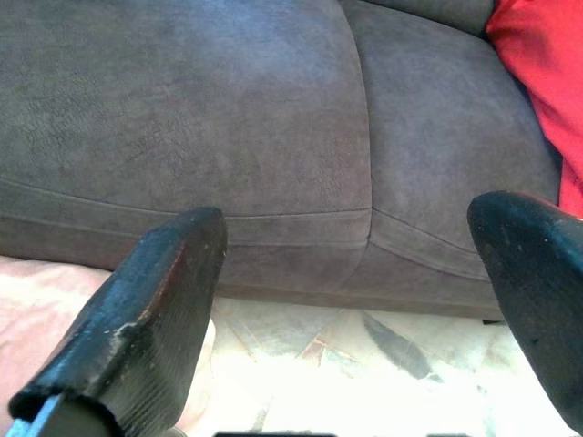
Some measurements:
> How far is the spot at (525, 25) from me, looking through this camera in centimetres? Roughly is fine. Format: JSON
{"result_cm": 65}
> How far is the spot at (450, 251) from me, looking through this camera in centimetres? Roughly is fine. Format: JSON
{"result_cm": 47}
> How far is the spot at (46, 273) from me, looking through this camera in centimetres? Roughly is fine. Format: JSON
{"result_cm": 40}
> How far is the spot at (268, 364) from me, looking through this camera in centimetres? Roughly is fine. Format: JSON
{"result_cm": 68}
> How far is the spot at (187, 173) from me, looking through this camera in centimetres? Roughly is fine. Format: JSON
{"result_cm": 36}
